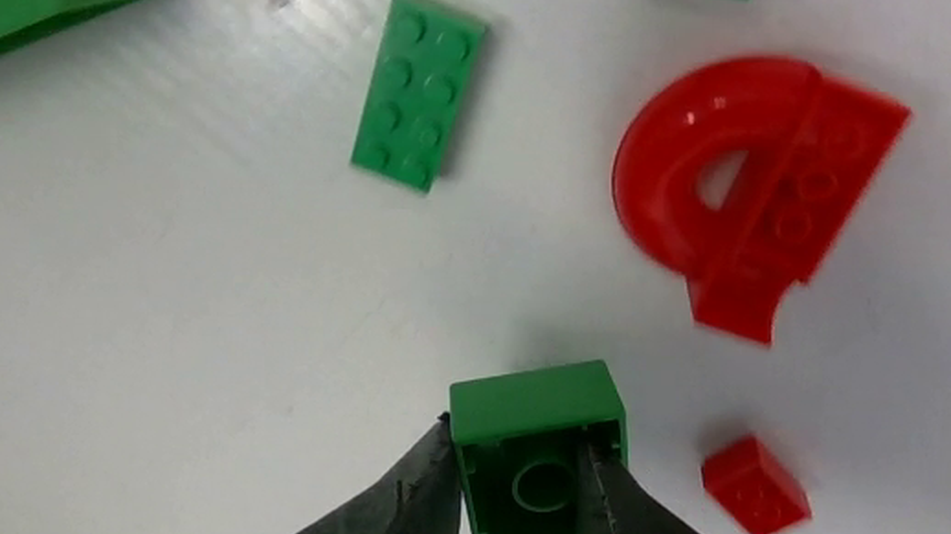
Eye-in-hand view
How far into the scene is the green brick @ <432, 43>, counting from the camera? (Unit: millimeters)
123
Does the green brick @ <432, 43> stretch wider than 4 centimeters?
nope
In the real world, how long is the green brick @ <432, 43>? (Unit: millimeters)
32
